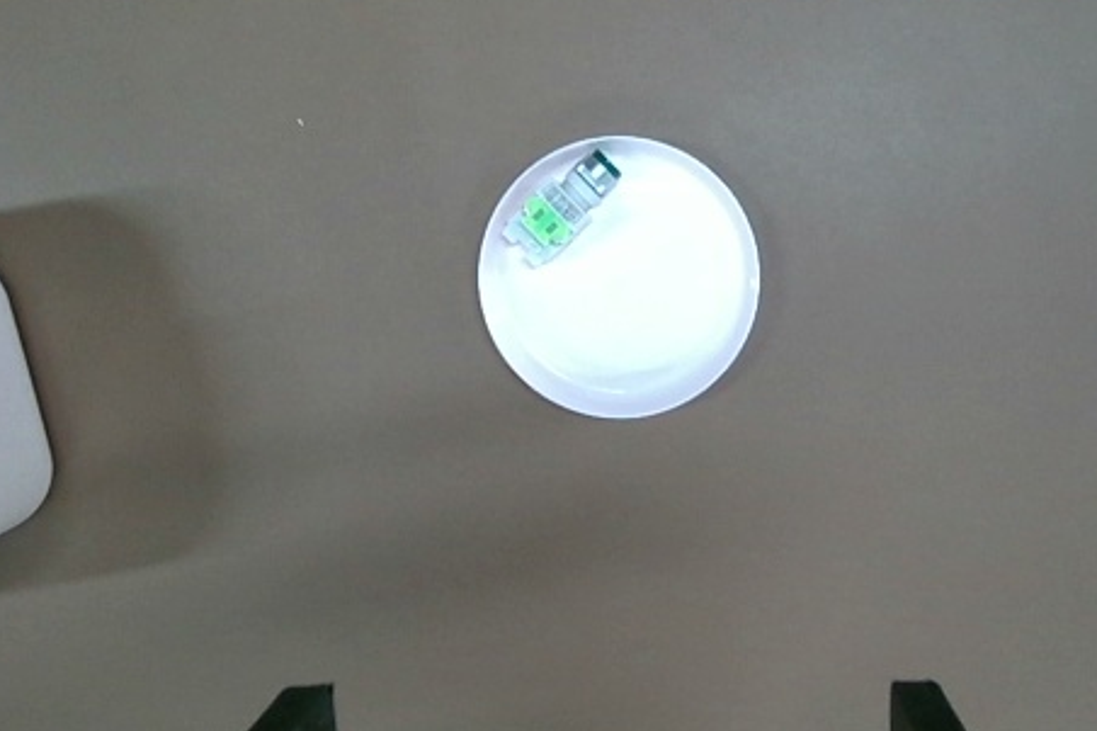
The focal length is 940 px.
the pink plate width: 7.4 inches.
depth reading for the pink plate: 25.0 inches.
